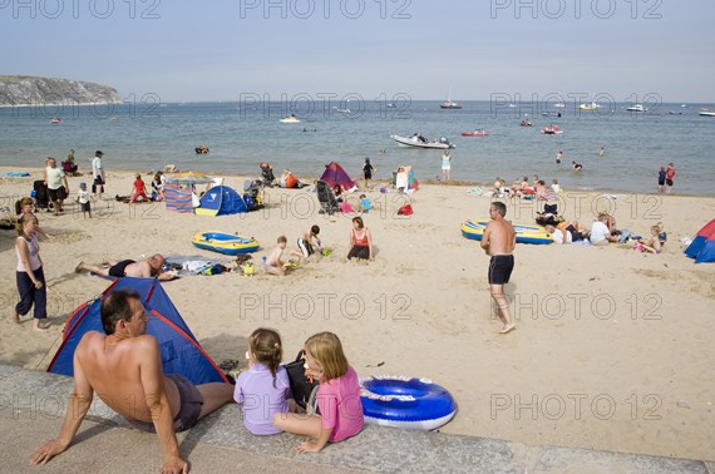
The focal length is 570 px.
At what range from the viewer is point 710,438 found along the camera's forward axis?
5621 millimetres

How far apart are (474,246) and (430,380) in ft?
21.2

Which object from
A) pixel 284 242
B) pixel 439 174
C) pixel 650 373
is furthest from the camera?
pixel 439 174

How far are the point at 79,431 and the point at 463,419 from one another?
147 inches

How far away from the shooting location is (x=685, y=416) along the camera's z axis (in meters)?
5.98

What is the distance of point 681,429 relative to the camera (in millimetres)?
5768

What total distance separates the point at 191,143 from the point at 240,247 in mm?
37972

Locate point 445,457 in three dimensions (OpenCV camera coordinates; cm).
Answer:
(48, 120, 312)

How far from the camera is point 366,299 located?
9.39m

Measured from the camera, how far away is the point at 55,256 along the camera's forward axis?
11.4 metres

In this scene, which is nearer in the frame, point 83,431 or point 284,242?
point 83,431

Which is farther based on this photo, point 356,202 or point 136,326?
point 356,202

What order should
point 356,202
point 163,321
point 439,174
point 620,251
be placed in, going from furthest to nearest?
1. point 439,174
2. point 356,202
3. point 620,251
4. point 163,321

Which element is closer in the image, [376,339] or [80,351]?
[80,351]

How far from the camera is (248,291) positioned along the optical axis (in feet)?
31.7

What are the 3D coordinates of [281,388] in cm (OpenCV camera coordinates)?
(-54, 107, 408)

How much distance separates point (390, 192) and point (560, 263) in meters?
9.38

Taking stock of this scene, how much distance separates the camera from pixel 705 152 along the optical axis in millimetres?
40126

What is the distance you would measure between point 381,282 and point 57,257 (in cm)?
645

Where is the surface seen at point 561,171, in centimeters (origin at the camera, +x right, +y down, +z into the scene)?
(1059, -342, 2978)

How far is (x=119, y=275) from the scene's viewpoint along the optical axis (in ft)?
31.6

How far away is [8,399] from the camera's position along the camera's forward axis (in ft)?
12.5

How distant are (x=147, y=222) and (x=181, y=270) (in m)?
4.91
